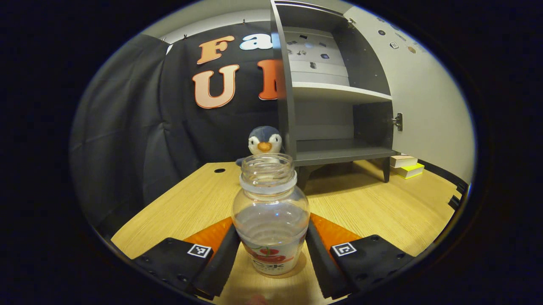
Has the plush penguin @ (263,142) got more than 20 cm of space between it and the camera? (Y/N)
Y

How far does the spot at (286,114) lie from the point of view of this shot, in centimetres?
32

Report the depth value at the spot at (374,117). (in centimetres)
38

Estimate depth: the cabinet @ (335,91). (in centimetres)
29

